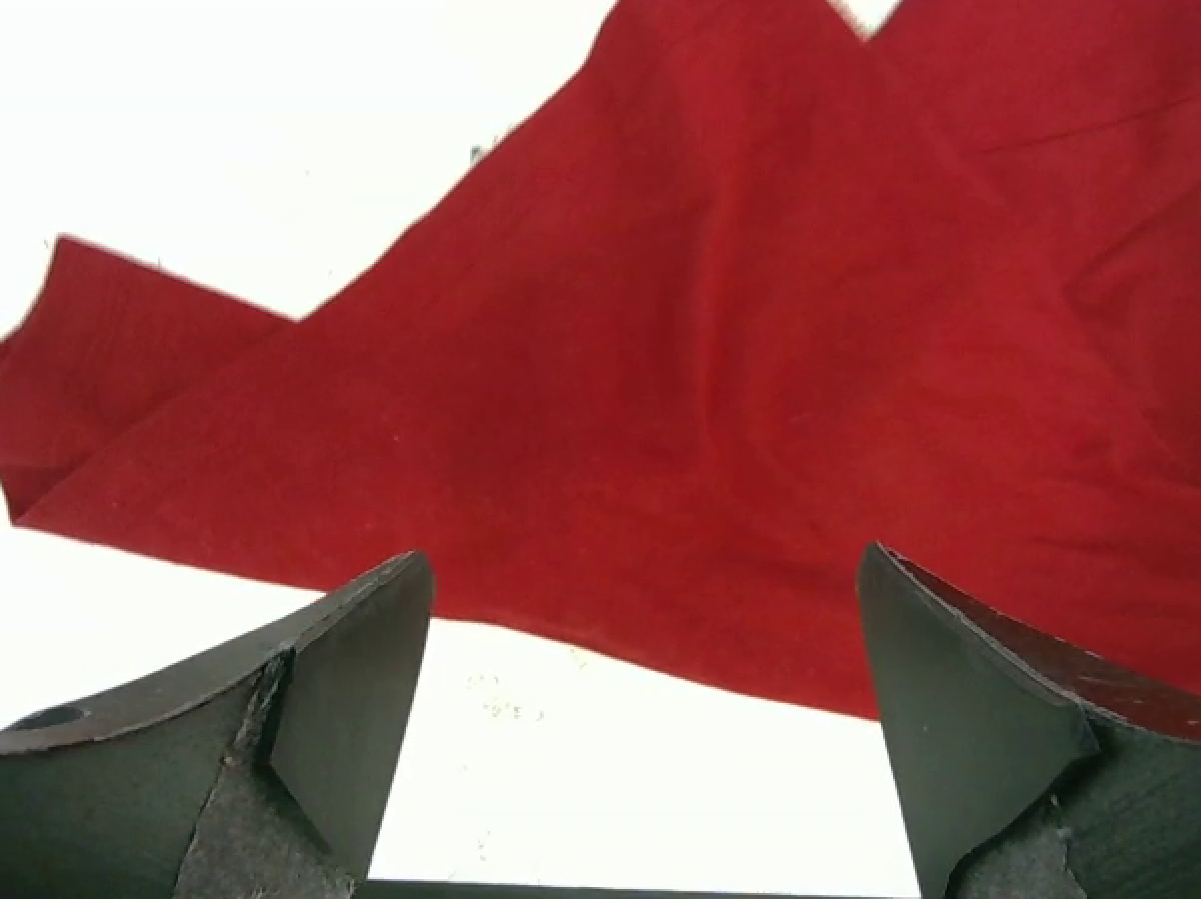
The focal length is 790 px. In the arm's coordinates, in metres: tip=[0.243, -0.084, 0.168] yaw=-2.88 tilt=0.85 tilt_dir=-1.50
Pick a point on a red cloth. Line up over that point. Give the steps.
Red cloth: at (724, 332)
Spot straight below the gripper: (555, 502)
Error right in the picture ≈ 0.066 m
Error up in the picture ≈ 0.066 m
Picture right, in the arm's axes = (cos(yaw), sin(yaw)) = (cos(-2.88), sin(-2.88)) = (-0.966, -0.259)
Picture up, in the arm's axes = (-sin(yaw), cos(yaw)) = (0.259, -0.966)
Move = error right · picture right + error up · picture up = 0.066 · (-0.966, -0.259) + 0.066 · (0.259, -0.966) = (-0.047, -0.081) m
New position = tip + move = (0.243, -0.084) + (-0.047, -0.081) = (0.196, -0.165) m
Length of the move = √((-0.047)² + (-0.081)²) = 0.094 m
Lined up already (within 0.02 m)? 0.094 ≥ 0.02, so no
